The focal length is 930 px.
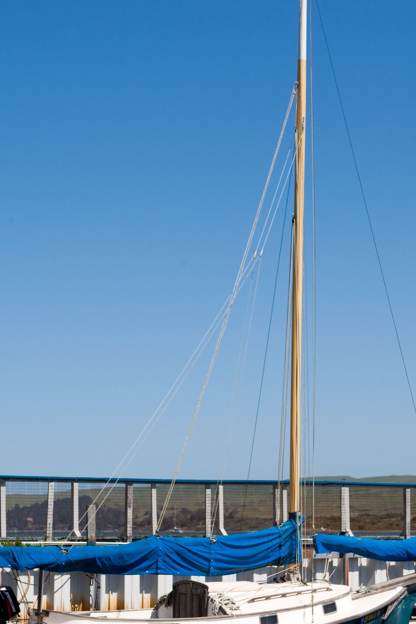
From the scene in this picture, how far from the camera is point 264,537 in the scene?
26741 mm

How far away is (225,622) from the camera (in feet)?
75.9

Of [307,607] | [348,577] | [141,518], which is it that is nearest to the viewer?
[307,607]

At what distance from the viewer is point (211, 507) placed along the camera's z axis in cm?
3169

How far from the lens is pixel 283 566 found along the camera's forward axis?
27.3 metres

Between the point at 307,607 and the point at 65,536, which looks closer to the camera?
the point at 307,607

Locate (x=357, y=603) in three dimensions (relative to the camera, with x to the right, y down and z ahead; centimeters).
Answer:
(405, 791, 2502)

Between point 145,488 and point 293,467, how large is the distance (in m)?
6.21

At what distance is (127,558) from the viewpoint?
25.5 meters

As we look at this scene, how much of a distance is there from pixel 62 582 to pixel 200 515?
9379mm

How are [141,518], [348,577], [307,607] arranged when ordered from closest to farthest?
[307,607] < [348,577] < [141,518]

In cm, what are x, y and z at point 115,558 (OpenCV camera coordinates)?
(-255, 677, 2542)

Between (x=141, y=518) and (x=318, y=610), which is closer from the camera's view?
(x=318, y=610)

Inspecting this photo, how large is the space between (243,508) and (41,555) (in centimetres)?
1230

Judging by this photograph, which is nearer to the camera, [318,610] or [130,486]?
[318,610]

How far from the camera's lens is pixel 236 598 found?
80.8 ft

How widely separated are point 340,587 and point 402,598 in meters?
1.73

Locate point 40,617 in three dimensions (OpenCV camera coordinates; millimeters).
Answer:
(-4070, 7432, 22418)

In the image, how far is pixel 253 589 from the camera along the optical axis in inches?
1012

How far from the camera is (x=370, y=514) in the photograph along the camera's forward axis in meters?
78.8

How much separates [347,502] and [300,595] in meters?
8.91

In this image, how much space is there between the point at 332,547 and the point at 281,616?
520 centimetres

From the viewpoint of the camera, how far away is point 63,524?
1214 inches
